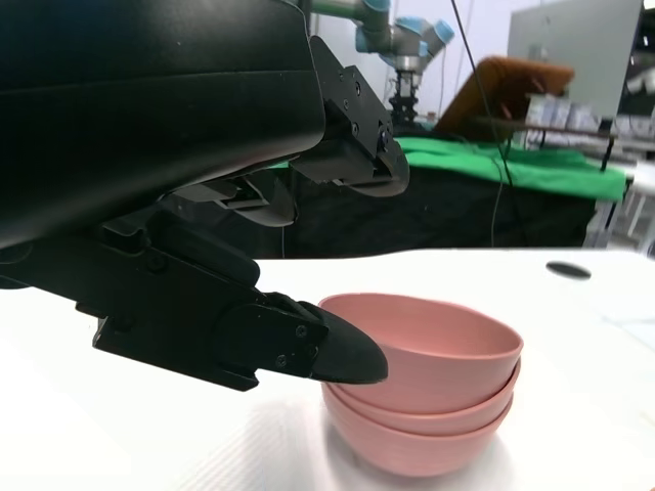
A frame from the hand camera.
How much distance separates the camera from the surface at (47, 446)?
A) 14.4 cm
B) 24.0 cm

B

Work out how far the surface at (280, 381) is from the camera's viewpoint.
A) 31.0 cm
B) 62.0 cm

A

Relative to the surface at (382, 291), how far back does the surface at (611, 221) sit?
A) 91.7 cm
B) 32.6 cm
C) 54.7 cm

C

